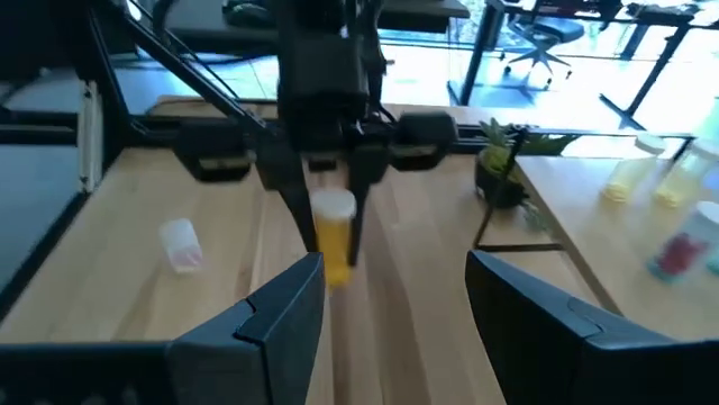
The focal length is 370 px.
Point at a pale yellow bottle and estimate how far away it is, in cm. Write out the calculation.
Location: (633, 169)
Edges: (613, 199), (656, 136)
Span in pixels = √((656 - 613)² + (199 - 136)²) = 76 px
Actual span ≈ 6.5 cm
Depth = focal length · actual span / span in pixels = 370 · 6.5 / 76 = 31.6 cm
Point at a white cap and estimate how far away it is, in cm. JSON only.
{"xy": [647, 142], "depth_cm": 31.0}
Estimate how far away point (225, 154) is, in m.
0.215
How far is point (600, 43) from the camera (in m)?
3.357
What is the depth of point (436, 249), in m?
0.472
